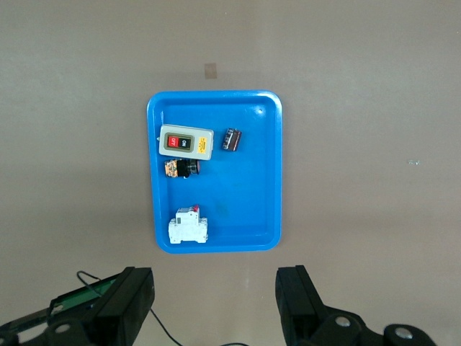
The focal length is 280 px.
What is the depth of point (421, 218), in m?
0.630
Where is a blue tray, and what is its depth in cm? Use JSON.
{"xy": [235, 190], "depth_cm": 60.2}
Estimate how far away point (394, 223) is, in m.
0.630
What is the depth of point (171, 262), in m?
0.626
